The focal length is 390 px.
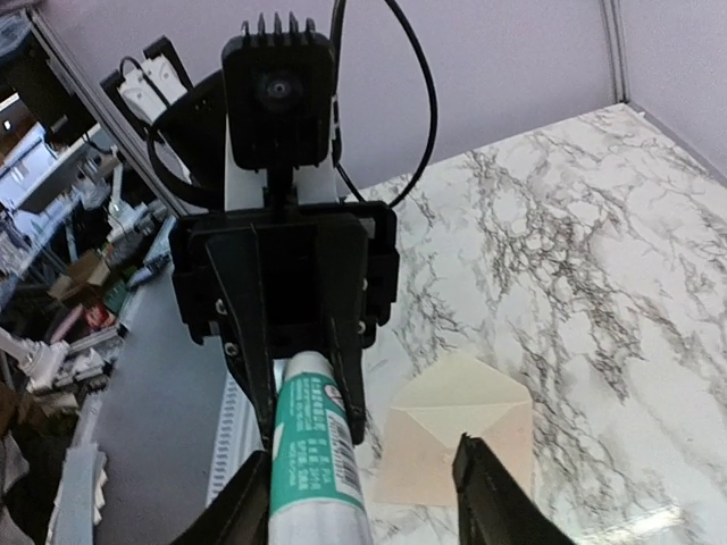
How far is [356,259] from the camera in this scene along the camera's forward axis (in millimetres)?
144

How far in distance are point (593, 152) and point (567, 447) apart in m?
0.497

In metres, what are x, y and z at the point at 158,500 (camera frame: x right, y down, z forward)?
(-0.290, 0.342, 0.464)

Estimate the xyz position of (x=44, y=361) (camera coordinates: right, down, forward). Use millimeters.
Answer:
(-853, 252, 829)

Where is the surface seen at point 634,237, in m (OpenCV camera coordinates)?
(0.373, -0.043, 0.429)

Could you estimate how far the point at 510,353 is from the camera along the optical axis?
0.414 m

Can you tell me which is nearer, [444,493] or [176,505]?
[444,493]

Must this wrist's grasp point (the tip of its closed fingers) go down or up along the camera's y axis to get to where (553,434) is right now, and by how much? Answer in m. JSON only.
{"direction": "down", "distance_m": 0.111}

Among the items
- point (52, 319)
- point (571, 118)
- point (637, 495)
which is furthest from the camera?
point (52, 319)

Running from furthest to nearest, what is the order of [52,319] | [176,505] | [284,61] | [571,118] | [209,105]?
[52,319] > [571,118] > [176,505] > [209,105] > [284,61]

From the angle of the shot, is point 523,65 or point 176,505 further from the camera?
point 523,65

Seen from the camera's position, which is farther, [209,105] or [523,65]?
[523,65]

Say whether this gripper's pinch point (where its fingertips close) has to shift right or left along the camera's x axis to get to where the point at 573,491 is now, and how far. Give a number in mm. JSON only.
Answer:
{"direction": "right", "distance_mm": 202}

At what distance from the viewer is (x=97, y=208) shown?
2968 millimetres

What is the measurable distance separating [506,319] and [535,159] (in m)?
0.337

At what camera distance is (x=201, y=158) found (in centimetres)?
20.5

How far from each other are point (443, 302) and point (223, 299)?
41.2cm

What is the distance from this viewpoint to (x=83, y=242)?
9.812ft

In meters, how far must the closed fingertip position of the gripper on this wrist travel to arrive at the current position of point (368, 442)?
0.351

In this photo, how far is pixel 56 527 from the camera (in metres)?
0.475

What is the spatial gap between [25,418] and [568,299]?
2548 mm

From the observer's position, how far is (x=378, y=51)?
2.085 feet

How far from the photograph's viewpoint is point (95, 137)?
32.53 inches

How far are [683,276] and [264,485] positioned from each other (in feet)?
1.663

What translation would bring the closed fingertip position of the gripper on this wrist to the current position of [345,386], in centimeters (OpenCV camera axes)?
(-0.3, -1.8, 1.6)

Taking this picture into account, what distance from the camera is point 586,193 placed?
517 millimetres

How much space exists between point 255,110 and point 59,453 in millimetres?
944
